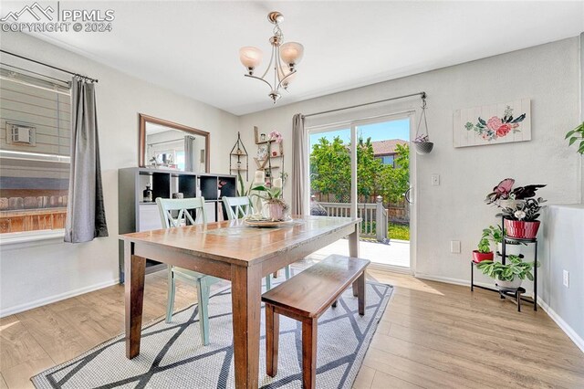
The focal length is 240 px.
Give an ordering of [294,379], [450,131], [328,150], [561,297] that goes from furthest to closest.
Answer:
[328,150] → [450,131] → [561,297] → [294,379]

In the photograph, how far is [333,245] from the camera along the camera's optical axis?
3.90m

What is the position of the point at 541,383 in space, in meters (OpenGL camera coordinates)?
(1.34, -1.02, -1.30)

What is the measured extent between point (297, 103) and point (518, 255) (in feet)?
10.6

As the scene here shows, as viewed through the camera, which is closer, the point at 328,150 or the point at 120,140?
the point at 120,140

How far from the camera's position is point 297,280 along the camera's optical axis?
1558 mm

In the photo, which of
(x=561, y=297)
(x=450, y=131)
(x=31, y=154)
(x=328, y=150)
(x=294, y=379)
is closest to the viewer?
(x=294, y=379)

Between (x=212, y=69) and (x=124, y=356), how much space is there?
2790mm

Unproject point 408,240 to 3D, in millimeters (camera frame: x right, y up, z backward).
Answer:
(1496, -592, -3123)

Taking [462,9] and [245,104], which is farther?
[245,104]

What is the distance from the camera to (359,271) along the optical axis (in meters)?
1.83

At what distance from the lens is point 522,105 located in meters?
2.40

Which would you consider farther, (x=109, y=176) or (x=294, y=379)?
(x=109, y=176)

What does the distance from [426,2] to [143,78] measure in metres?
3.13

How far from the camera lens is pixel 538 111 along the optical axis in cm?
235

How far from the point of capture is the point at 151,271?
3049 mm

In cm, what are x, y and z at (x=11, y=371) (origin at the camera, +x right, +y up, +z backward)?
(-163, -103, -141)

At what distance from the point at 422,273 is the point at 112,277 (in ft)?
11.9

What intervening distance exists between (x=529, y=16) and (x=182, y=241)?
122 inches

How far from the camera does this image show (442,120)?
280cm

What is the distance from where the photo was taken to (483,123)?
2584mm

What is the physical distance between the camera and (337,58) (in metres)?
2.61

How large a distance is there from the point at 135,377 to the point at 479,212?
3260 millimetres
